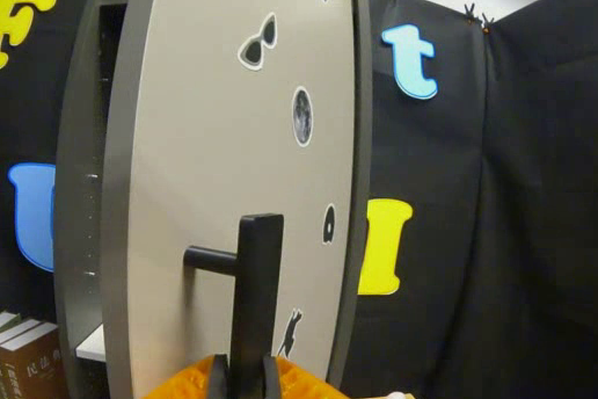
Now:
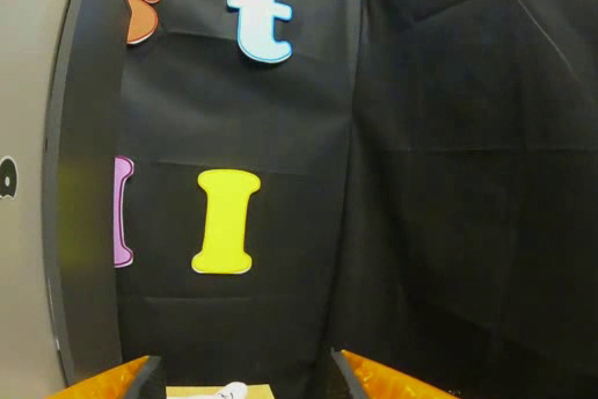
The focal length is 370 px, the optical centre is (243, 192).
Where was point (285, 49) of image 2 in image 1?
[432, 86]
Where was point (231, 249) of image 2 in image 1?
[384, 273]
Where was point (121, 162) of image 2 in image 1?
hidden
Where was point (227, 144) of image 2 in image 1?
[386, 174]
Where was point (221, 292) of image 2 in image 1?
[368, 313]
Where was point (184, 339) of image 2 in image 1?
hidden
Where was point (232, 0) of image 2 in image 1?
[386, 35]
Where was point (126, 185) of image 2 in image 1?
hidden
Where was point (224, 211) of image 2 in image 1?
[381, 238]
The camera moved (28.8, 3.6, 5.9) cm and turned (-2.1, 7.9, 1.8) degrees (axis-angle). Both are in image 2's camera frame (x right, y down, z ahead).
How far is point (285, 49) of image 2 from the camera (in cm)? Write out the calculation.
Match in image 1: (432, 86)
Lens distortion: too large to triangulate
Depth by eye ≈ 94.1 cm
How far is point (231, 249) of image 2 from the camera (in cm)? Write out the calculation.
Match in image 1: (384, 273)
Lens distortion: too large to triangulate
Depth by eye ≈ 95.1 cm
